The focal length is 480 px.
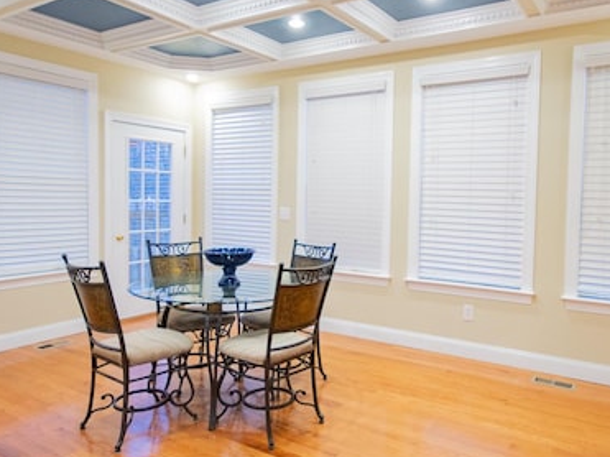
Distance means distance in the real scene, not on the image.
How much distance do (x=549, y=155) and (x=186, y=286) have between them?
2764 millimetres

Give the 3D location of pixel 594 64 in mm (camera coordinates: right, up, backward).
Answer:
(2066, 1166, -3171)

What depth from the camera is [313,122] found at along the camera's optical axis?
4.72 m

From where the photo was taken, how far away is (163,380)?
3.63 metres

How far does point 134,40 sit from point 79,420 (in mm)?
2988

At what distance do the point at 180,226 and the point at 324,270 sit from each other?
3227mm

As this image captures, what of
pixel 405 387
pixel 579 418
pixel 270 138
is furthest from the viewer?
pixel 270 138

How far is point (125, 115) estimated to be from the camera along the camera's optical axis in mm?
5007

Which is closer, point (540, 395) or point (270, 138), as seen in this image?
point (540, 395)

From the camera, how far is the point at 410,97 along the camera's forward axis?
4.08m

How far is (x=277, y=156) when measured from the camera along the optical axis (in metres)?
4.96

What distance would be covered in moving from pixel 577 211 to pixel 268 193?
2957mm

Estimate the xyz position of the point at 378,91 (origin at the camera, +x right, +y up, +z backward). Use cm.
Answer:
(69, 125, -428)

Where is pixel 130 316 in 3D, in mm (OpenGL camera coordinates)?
(-1743, -892, -5181)

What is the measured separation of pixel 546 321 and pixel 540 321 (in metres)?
0.05

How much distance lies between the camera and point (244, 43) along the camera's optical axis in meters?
4.16

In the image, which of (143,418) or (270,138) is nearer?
(143,418)

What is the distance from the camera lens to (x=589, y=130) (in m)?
3.24

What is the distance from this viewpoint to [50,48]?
14.6ft

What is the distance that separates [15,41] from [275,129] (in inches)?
88.9

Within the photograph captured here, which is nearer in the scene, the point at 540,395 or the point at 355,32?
the point at 540,395

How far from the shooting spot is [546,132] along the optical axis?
11.2 ft

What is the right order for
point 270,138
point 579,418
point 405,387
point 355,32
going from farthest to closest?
point 270,138, point 355,32, point 405,387, point 579,418
